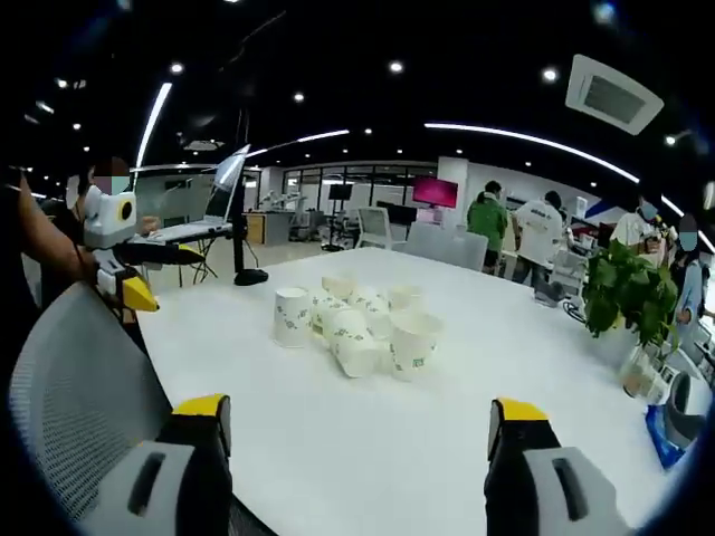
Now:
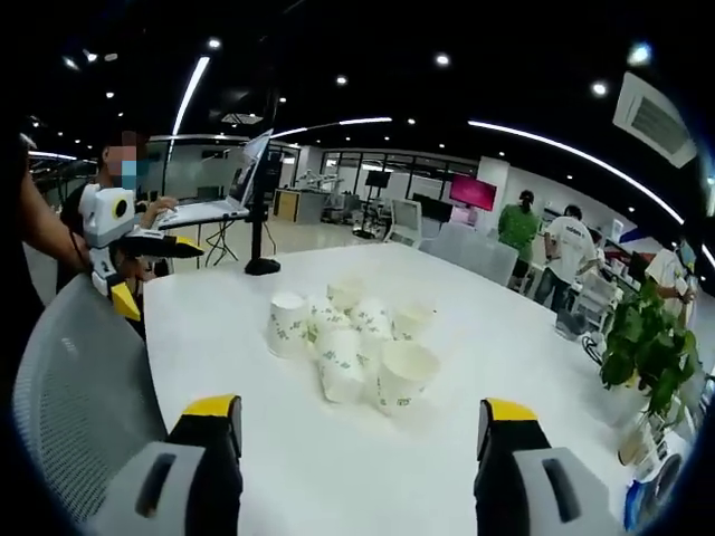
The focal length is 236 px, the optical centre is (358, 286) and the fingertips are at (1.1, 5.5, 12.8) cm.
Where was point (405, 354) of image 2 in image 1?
[413, 318]
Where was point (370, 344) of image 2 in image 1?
[375, 321]
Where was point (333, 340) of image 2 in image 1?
[341, 319]
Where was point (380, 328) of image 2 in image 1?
[379, 308]
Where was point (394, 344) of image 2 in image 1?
[400, 312]
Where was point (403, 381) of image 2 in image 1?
[417, 338]
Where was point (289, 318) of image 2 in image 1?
[296, 307]
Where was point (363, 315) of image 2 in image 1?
[361, 300]
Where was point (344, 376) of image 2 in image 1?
[360, 348]
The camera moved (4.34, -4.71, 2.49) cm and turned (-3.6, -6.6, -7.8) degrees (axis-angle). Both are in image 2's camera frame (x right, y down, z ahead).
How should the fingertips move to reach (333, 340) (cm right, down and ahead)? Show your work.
In image 1: (341, 319)
Lens distortion: small
Without the rotation = (341, 319) rotated by (3.6, 6.6, 7.8) degrees = (365, 303)
Parallax in y = 303 − 340 = -37 px
Pixels from centre = 303 − 286 = 17 px
Depth = (focal length × move down − pixels from centre × move ahead) / parallax = (236 × (-4.71) − 17 × 2.49) / (-37) = (-1111.56 − 42.33) / (-37) = -1153.89 / (-37) = 31.2 cm
Right of the camera ≈ -3.3 cm
Down from the camera ≈ 7.3 cm
Offset = (right, down, depth) − fingertips = (-3.3, 7.3, 31.2) − (1.1, 5.5, 12.8) = (-4.4, 1.8, 18.4) cm
If I closed now, would that point be between the fingertips? no
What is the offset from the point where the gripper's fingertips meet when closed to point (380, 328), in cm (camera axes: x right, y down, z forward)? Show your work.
In image 1: (379, 308)
Lens distortion: small
Without the rotation = (379, 308) rotated by (3.6, 6.6, 7.8) degrees = (404, 298)
Parallax in y = 298 − 328 = -30 px
Pixels from centre = 298 − 286 = 12 px
Depth = (focal length × move down − pixels from centre × move ahead) / parallax = (236 × (-4.71) − 12 × 2.49) / (-30) = (-1111.56 − 29.88) / (-30) = -1141.44 / (-30) = 38.0 cm
Right of the camera ≈ 3.7 cm
Down from the camera ≈ 7.0 cm
Offset = (right, down, depth) − fingertips = (3.7, 7.0, 38.0) − (1.1, 5.5, 12.8) = (2.6, 1.5, 25.2) cm
If I closed now, would that point be between the fingertips? no
